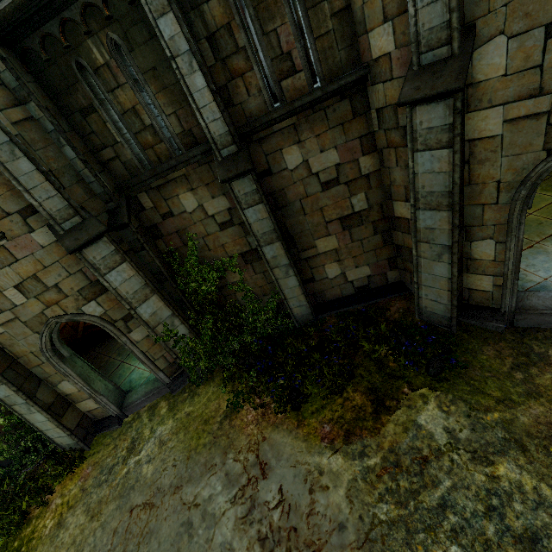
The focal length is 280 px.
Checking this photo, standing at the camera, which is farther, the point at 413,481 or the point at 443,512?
the point at 413,481

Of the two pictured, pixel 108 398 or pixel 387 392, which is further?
pixel 108 398

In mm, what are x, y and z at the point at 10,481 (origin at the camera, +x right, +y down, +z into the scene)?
(-8251, 6399, 8586)

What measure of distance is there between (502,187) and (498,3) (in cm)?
277

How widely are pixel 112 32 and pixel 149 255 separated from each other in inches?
197

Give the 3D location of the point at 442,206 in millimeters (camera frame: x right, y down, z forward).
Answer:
(3316, -1380, 5484)

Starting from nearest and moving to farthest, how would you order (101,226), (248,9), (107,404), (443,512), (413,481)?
(443,512)
(413,481)
(248,9)
(101,226)
(107,404)

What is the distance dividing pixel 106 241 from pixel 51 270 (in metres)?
1.53

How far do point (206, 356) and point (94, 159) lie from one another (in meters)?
6.23

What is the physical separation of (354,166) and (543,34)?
361cm

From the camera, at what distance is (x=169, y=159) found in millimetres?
7113

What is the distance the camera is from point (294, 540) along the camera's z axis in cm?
502

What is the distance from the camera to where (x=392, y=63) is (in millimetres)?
5312

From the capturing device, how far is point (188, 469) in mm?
6824

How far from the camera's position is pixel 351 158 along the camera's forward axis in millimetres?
6832

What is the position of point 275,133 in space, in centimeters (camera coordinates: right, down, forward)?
(-1, -344, 664)

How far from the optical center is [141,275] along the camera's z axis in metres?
7.59

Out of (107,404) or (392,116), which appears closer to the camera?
(392,116)

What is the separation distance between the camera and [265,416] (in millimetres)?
7109

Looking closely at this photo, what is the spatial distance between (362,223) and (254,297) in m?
4.11

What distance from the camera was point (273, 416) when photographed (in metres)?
7.02

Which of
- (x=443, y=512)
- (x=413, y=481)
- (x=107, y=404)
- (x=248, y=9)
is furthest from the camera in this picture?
(x=107, y=404)

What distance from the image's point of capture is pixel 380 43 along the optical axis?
5.29 meters
